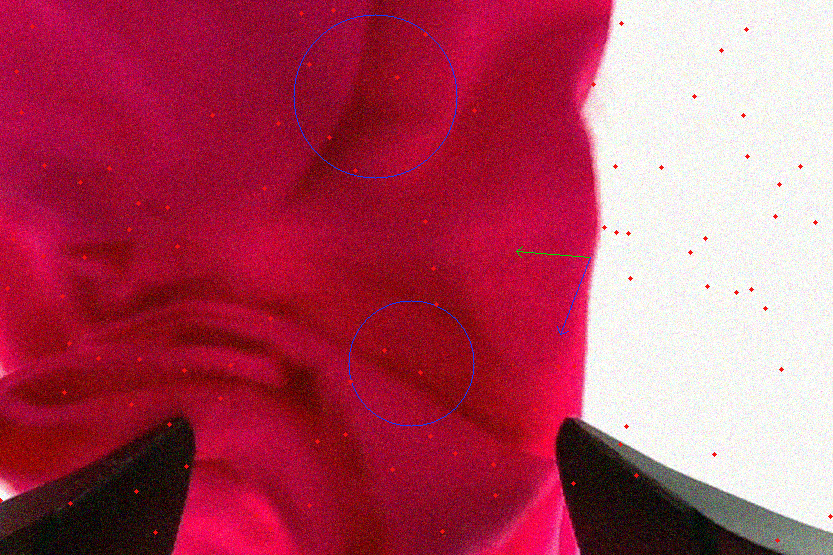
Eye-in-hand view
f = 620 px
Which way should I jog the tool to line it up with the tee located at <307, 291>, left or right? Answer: Left.
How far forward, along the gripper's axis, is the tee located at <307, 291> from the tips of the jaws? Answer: 2.6 cm.
